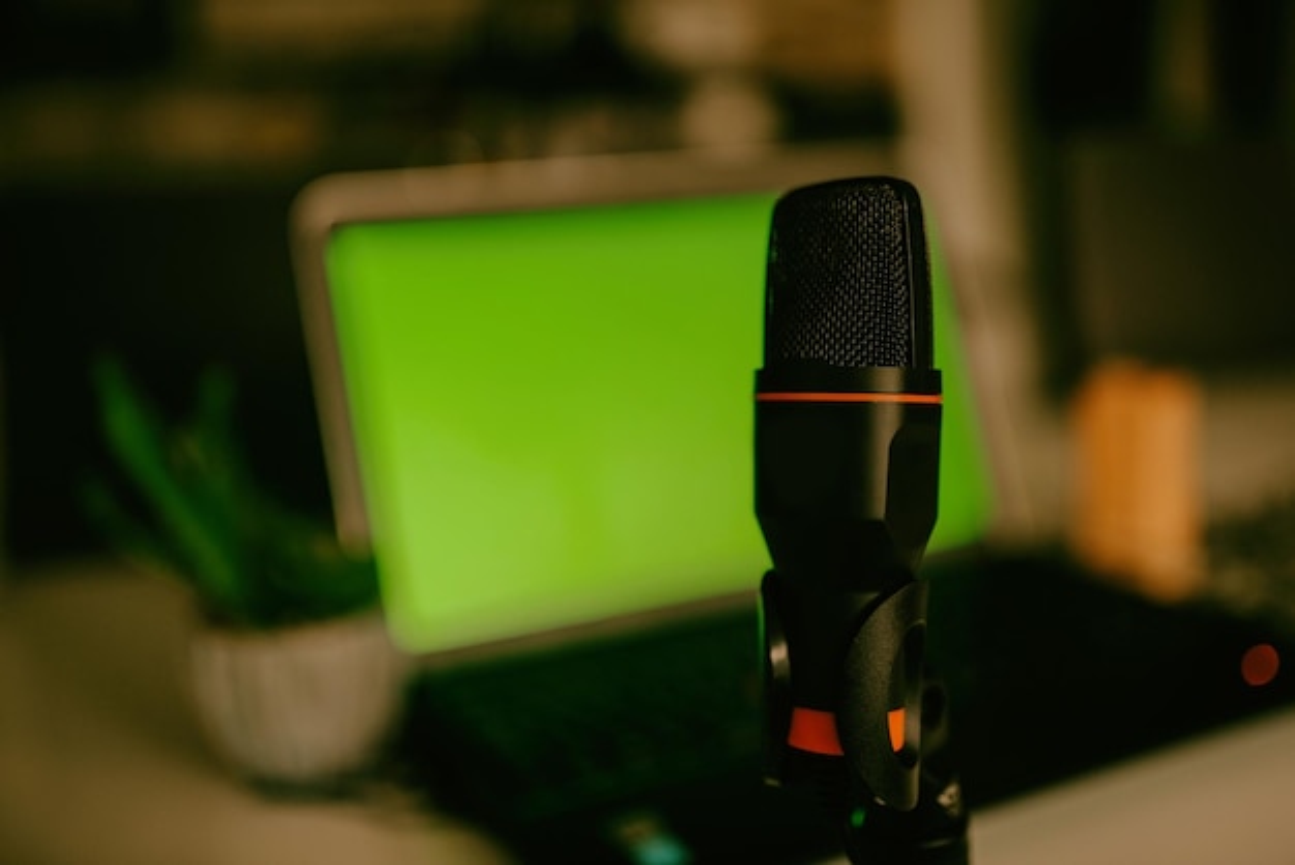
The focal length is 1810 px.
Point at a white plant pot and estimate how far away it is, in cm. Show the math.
Location: (298, 698)
Opposite edges: (195, 702), (402, 692)
Size in pixels = sqrt((402 - 195)^2 + (702 - 692)^2) = 207 px
True size ≈ 8.0 cm
Depth = focal length * true size / size in pixels = 1810 * 8.0 / 207 = 70.0 cm
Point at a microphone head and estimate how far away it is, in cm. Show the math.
Location: (849, 276)
Opposite edges: (847, 365), (851, 179)
Size in pixels = sqrt((851 - 847)^2 + (365 - 179)^2) = 186 px
True size ≈ 5.1 cm
Depth = focal length * true size / size in pixels = 1810 * 5.1 / 186 = 49.6 cm
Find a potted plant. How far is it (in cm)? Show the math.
Location: (251, 590)
Opposite edges: (110, 359), (354, 772)
Size in pixels = sqrt((354 - 110)^2 + (772 - 359)^2) = 480 px
True size ≈ 18.9 cm
Depth = focal length * true size / size in pixels = 1810 * 18.9 / 480 = 71.3 cm
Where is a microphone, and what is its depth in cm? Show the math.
Location: (849, 505)
Opposite edges: (842, 183), (861, 853)
Size in pixels = sqrt((861 - 842)^2 + (853 - 183)^2) = 670 px
True size ≈ 18.5 cm
Depth = focal length * true size / size in pixels = 1810 * 18.5 / 670 = 50.0 cm
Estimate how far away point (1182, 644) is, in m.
0.750
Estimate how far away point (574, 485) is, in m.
0.861
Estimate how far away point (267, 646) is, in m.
0.694
